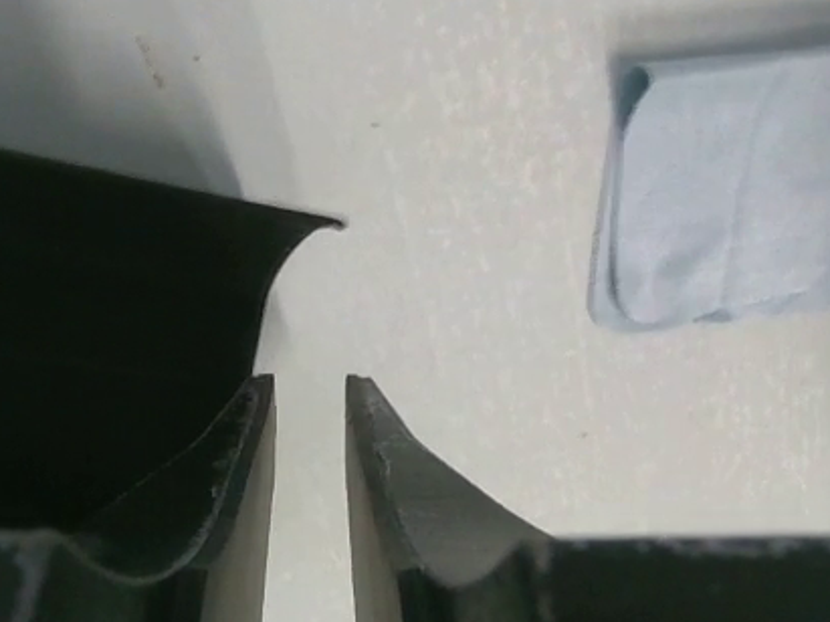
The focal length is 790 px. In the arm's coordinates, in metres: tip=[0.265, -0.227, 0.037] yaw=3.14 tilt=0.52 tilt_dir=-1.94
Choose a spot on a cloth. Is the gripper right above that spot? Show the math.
Cloth: pixel (778, 184)
Where the gripper would land: (283, 319)
Error right in the image ~ 0.118 m
Error up in the image ~ 0.023 m
Image right, in the arm's axes = (cos(yaw), sin(yaw)) = (cos(3.14), sin(3.14)) = (-1.000, 0.002)
Image up, in the arm's axes = (-sin(yaw), cos(yaw)) = (-0.002, -1.000)
Move = error right * image right + error up * image up = 0.118 * (-1.000, 0.002) + 0.023 * (-0.002, -1.000) = (-0.118, -0.023) m
Goal = tip + move = (0.265, -0.227) + (-0.118, -0.023) = (0.147, -0.250) m
Distance to move = sqrt((-0.118)**2 + (-0.023)**2) = 0.120 m
Lined up (within 0.02 m)? 0.120 >= 0.02, so no
